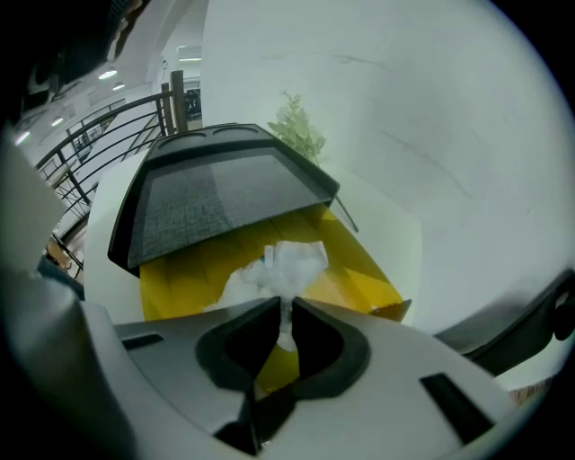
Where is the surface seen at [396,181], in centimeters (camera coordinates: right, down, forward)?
(27.1, -12.4, 27.7)

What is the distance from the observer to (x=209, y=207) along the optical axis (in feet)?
0.369

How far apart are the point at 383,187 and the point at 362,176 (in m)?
0.063

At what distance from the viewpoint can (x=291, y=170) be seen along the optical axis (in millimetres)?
168

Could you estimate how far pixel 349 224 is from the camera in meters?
0.216

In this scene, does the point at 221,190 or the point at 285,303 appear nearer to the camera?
the point at 285,303

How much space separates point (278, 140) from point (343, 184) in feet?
0.606

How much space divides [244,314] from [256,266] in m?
0.049

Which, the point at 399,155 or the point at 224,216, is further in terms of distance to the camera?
the point at 399,155

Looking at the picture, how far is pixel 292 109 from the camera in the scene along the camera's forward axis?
231 mm

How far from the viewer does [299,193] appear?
0.145m

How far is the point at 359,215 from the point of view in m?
0.239

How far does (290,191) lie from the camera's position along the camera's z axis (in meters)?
0.144

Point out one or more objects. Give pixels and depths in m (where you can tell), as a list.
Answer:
- yellow box (360,283)
- white wad (285,265): 0.117 m
- lid (216,198): 0.121 m

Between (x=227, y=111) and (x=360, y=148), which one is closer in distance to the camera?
(x=360, y=148)

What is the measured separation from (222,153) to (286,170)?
98 mm

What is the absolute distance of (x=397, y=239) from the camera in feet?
0.718

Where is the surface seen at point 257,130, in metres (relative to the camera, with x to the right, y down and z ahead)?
(-0.058, -0.183, 0.212)
